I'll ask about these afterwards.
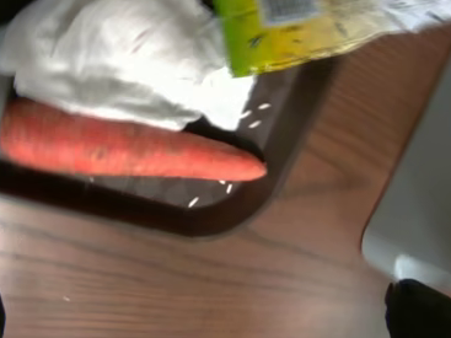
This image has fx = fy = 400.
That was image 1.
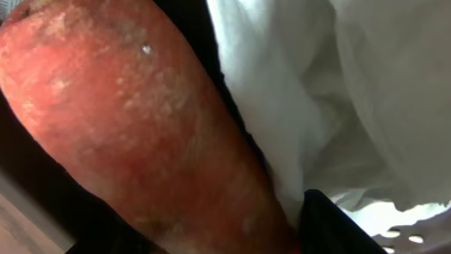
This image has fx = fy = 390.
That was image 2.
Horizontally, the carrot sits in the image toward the left.
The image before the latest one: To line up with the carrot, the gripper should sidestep left.
